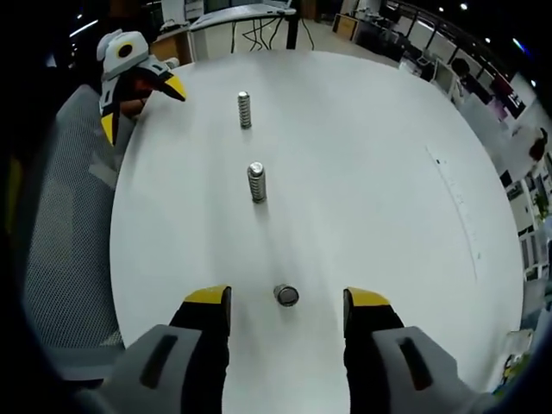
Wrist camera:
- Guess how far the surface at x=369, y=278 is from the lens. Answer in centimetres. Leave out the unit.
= 17.6
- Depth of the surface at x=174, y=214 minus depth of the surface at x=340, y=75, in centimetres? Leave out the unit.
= -16.1
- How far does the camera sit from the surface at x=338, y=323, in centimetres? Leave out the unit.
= 15.6
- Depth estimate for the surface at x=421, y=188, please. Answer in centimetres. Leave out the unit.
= 23.1
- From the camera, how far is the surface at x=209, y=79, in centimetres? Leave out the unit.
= 30.9
